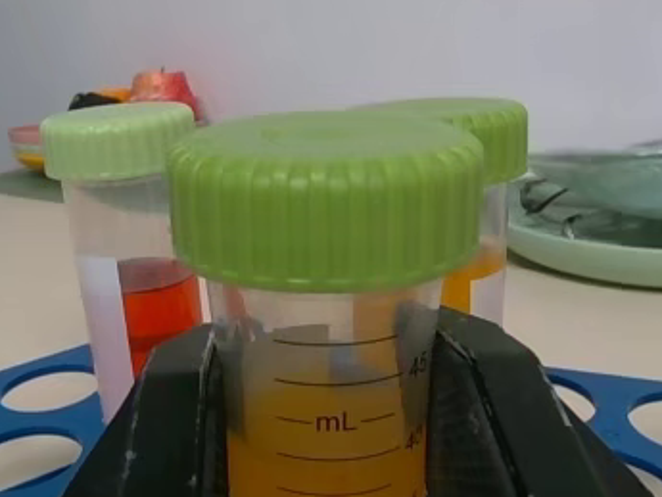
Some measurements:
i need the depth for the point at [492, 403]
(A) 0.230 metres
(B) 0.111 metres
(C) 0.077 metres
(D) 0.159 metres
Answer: (C)
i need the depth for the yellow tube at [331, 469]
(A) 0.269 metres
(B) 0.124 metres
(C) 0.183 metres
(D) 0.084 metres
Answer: (D)
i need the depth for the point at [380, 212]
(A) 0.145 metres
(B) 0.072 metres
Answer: (B)
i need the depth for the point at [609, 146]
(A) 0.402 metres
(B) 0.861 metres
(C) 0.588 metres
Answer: (C)
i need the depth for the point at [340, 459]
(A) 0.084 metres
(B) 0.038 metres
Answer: (A)
